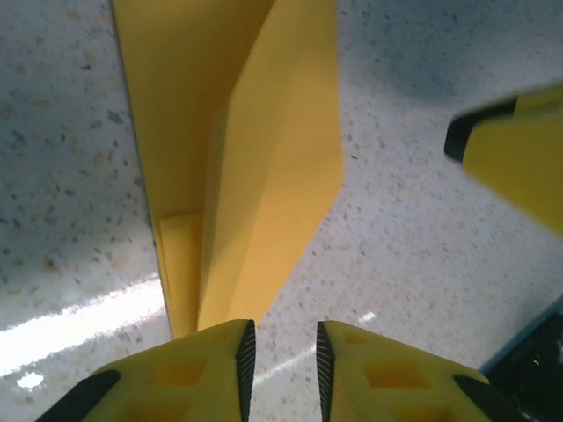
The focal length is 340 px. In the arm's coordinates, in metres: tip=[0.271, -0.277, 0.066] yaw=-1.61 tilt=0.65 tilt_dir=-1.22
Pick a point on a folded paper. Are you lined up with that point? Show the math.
Folded paper: pixel (264, 158)
Going straight down, the gripper lands at: (209, 270)
Gap right in the image ≈ 0.028 m
Gap up in the image ≈ 0.042 m
Image right, in the arm's axes = (cos(yaw), sin(yaw)) = (cos(-1.61), sin(-1.61)) = (-0.039, -0.999)
Image up, in the arm's axes = (-sin(yaw), cos(yaw)) = (0.999, -0.039)
Move = gap right × image right + gap up × image up = 0.028 × (-0.039, -0.999) + 0.042 × (0.999, -0.039) = (0.041, -0.030) m
Goal = tip + move = (0.271, -0.277) + (0.041, -0.030) = (0.312, -0.307) m
Length of the move = √(0.041² + (-0.030)²) = 0.051 m
Lined up (within 0.02 m)? 0.051 ≥ 0.02, so no
